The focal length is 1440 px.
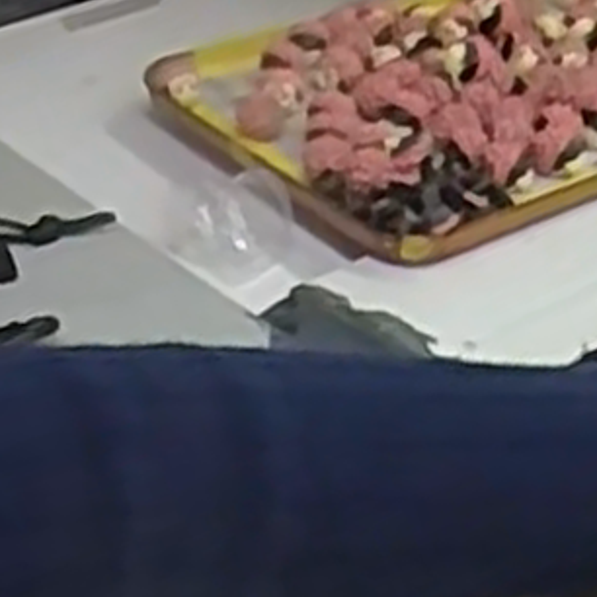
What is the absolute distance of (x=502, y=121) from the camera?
582 mm

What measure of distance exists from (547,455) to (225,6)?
0.501 m

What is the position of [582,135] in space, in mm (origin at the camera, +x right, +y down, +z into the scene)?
(114, -65, 579)

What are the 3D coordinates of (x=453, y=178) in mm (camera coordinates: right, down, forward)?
(58, -45, 544)

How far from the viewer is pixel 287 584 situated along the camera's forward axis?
0.294 meters

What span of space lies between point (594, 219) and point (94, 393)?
30.5 centimetres

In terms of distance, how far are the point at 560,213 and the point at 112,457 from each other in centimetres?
30.6

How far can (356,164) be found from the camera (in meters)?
0.556

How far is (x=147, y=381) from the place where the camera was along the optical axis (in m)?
0.289

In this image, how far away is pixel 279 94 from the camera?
61.9cm

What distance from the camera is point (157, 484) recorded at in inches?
10.89

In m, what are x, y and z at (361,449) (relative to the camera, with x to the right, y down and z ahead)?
(0.013, 0.031, 0.295)

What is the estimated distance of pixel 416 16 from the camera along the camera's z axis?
2.209ft

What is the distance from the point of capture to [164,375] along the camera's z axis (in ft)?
0.962

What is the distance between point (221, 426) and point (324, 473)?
0.023m

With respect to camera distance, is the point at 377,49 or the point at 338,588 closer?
the point at 338,588

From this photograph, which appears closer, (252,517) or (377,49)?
(252,517)

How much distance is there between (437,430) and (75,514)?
3.16 inches

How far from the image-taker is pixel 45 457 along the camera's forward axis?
0.270m

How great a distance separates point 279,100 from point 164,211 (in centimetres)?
9.3
